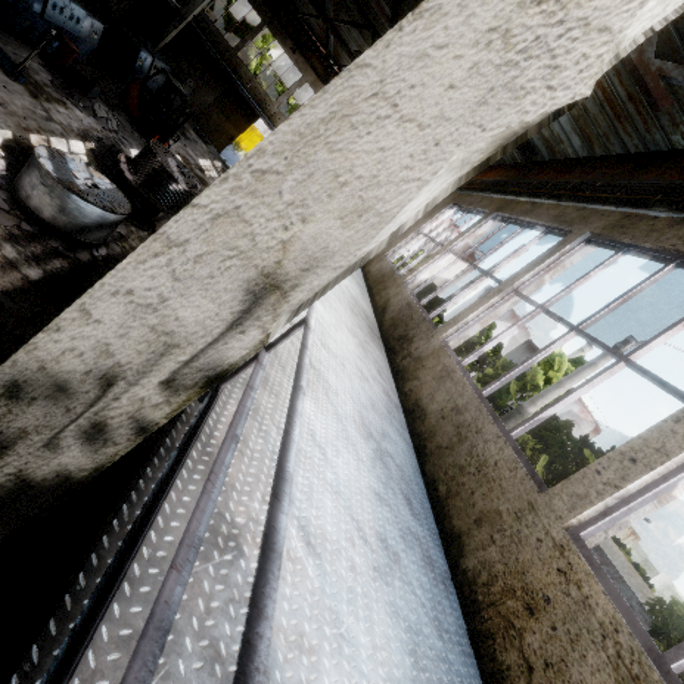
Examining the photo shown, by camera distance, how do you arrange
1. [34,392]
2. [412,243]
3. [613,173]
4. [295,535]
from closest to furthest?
[34,392]
[295,535]
[613,173]
[412,243]

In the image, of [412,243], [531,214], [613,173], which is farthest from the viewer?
[412,243]

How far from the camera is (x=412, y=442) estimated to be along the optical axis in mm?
5560

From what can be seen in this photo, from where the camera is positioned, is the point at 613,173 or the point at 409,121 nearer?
the point at 409,121

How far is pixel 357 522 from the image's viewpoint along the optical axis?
2917mm

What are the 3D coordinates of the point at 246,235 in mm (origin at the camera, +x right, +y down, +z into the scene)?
(-280, -319, 1359)

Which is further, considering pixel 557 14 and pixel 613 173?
pixel 613 173

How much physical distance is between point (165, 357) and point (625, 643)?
2872 millimetres

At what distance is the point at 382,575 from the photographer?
109 inches

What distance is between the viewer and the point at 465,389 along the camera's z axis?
5694 mm

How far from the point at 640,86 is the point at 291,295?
5.37m

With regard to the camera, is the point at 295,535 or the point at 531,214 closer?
the point at 295,535

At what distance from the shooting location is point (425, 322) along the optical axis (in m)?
8.21

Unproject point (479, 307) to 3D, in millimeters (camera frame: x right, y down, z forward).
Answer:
(2094, -561, 7223)

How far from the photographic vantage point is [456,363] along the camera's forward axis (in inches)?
256

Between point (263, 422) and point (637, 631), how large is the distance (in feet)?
7.78

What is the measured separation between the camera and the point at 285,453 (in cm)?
107

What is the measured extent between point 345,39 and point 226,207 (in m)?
25.3

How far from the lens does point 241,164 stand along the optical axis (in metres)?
1.29

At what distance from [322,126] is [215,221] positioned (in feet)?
1.33

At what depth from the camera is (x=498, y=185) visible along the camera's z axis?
473 inches

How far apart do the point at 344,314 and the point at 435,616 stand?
4.67 m

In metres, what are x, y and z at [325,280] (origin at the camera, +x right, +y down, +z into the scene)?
(-0.05, -0.19, 1.41)
